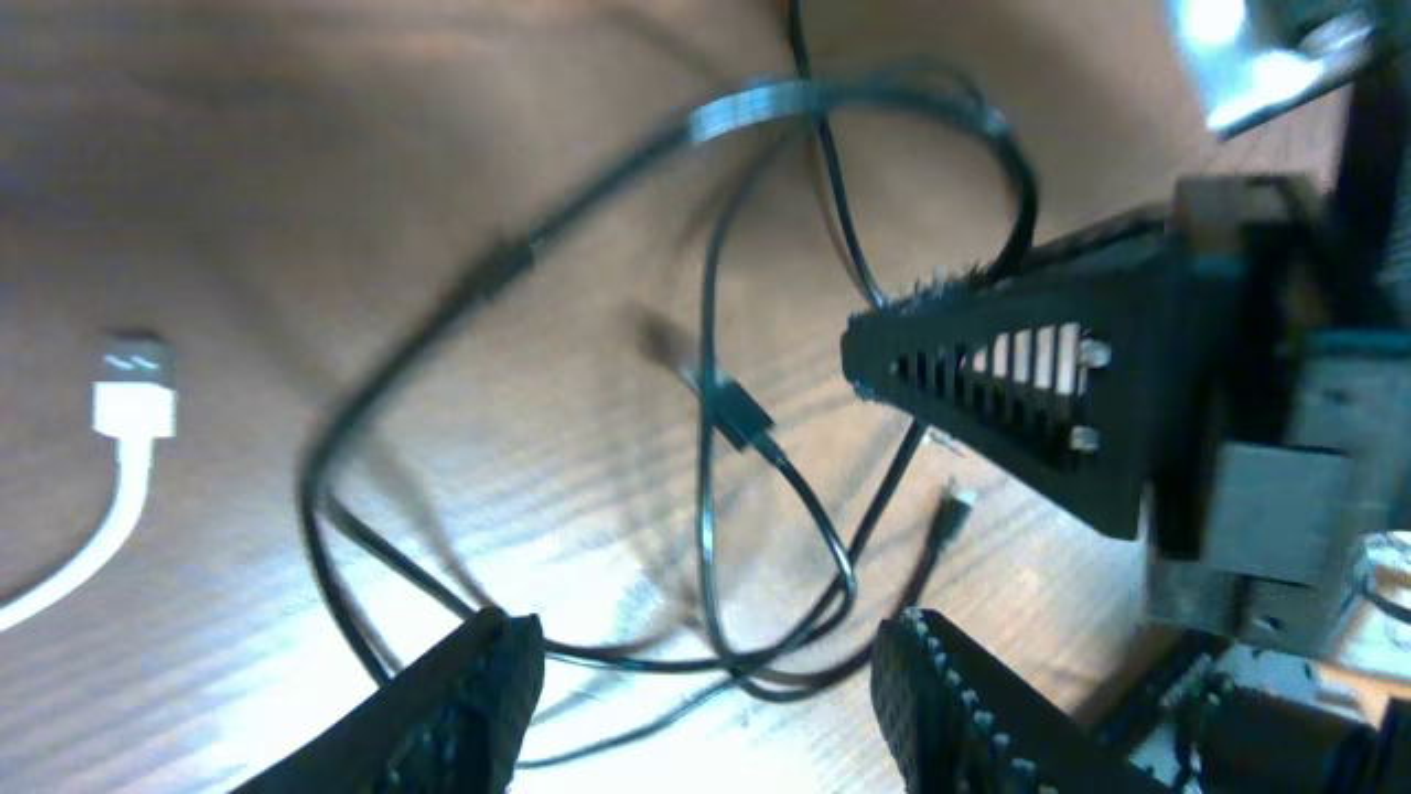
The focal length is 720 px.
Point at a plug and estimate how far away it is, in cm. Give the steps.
Pixel: (135, 398)
Edges: (134, 336), (134, 437)
Size in the image = 437 - 336 = 101 px
Physical size: about 2.8 cm
Distance from the camera = focal length * physical size / size in the image = 720 * 2.8 / 101 = 20.0 cm
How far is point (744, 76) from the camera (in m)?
0.29
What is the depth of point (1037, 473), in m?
0.16
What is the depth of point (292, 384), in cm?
21.4
